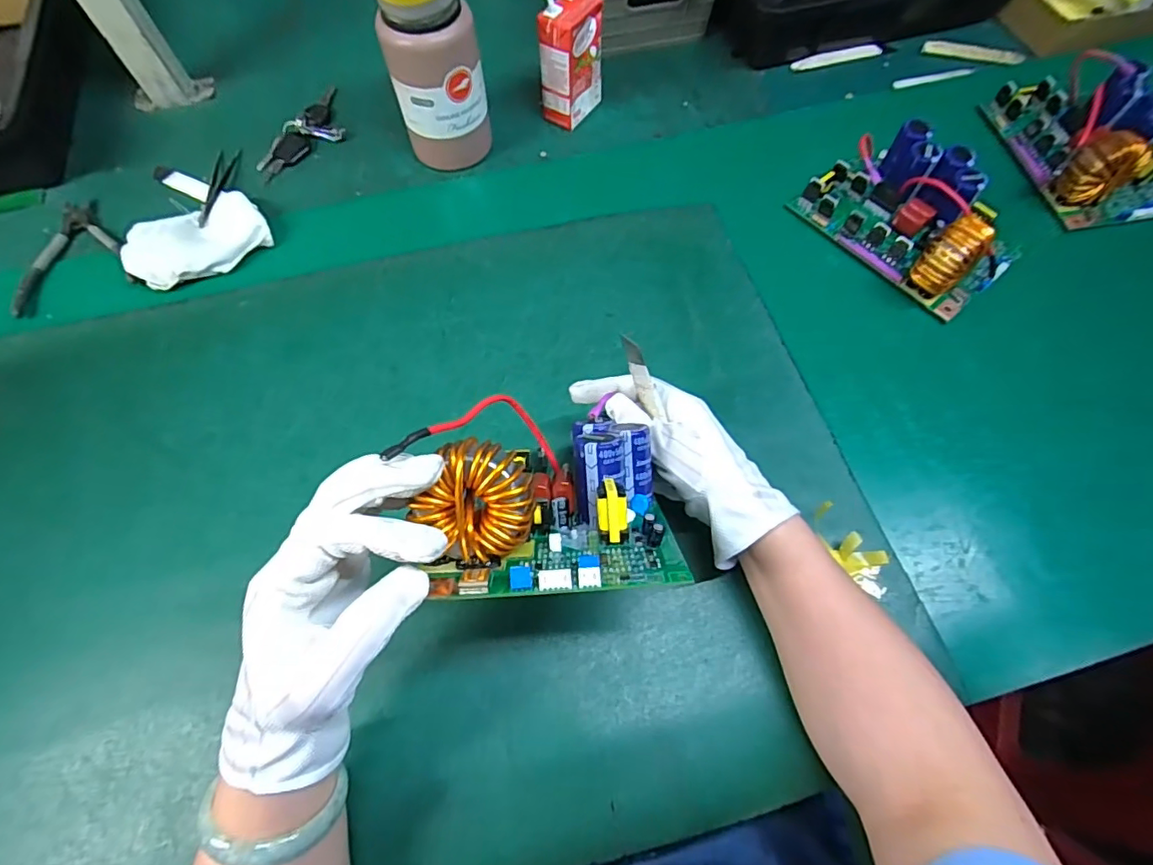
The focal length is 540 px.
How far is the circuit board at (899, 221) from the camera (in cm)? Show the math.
Opposite edges: (837, 161), (998, 279)
Physical size ≈ 19.5 cm
Apparent size = √((998 − 837)² + (279 − 161)²) = 200 px
Depth = focal length × physical size ÷ apparent size = 540 × 19.5 ÷ 200 = 52.6 cm
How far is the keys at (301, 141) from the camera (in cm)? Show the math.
Opposite edges: (335, 87), (265, 181)
Physical size ≈ 13.4 cm
Apparent size = √((335 − 265)² + (181 − 87)²) = 117 px
Depth = focal length × physical size ÷ apparent size = 540 × 13.4 ÷ 117 = 61.8 cm
